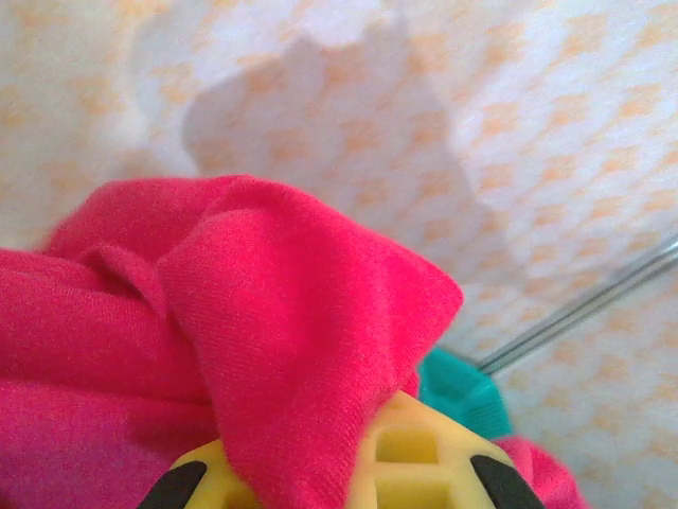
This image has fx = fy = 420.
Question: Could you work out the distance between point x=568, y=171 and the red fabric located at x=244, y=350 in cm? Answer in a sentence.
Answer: The actual distance between point x=568, y=171 and the red fabric located at x=244, y=350 is close to 66.5cm.

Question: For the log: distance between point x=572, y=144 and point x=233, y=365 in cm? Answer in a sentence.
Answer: In the real scene, point x=572, y=144 and point x=233, y=365 are separated by 64.1cm, point to point.

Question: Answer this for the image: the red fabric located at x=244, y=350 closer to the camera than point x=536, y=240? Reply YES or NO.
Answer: YES

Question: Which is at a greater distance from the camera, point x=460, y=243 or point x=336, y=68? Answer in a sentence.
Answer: Looking at point x=460, y=243 and point x=336, y=68, the one further back is point x=460, y=243.

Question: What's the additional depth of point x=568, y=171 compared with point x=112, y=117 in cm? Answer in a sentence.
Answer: Compared with point x=112, y=117, point x=568, y=171 is farther from the lens by 13.8cm.

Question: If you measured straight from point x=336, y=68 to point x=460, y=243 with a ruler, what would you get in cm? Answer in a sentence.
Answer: The real-world distance between point x=336, y=68 and point x=460, y=243 is approximately 36.3cm.

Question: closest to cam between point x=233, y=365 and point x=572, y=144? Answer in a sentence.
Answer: Weighing point x=233, y=365 against point x=572, y=144 for camera distance, the nearer is point x=233, y=365.

